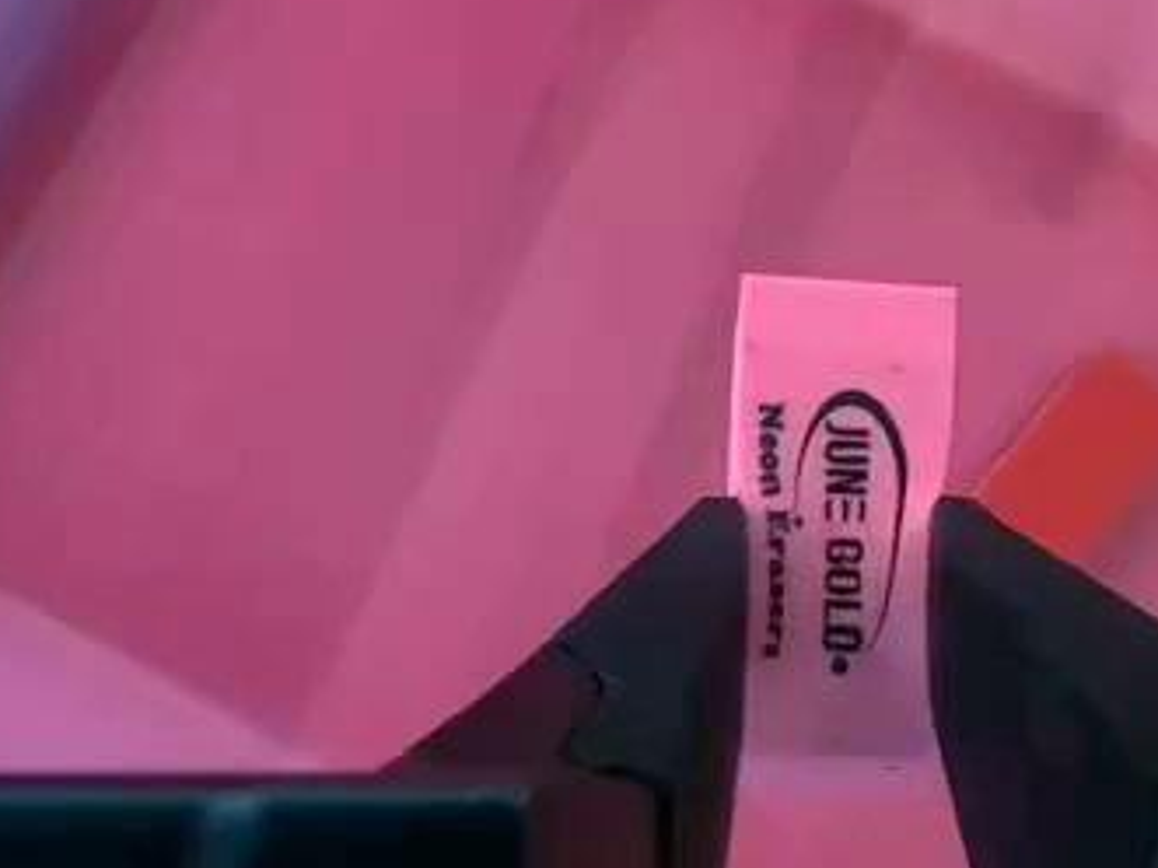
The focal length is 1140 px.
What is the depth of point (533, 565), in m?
0.191
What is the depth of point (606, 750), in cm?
6.1
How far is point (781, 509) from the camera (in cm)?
10.2
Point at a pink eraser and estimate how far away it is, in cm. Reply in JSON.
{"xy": [848, 477], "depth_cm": 10.2}
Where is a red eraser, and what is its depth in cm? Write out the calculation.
Location: (1089, 449)
Edge pixels: (1035, 411), (1146, 496)
Span in the image = √((1146 − 1035)² + (496 − 411)²) = 140 px
True span ≈ 2.3 cm
Depth = focal length × true span ÷ span in the image = 1140 × 2.3 ÷ 140 = 18.7 cm
